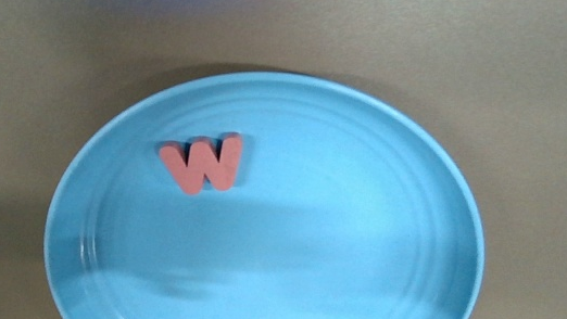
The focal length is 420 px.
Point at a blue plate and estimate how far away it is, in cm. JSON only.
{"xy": [340, 246], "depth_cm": 20.6}
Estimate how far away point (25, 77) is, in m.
0.18
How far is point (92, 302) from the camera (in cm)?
21.5
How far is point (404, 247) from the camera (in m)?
0.20
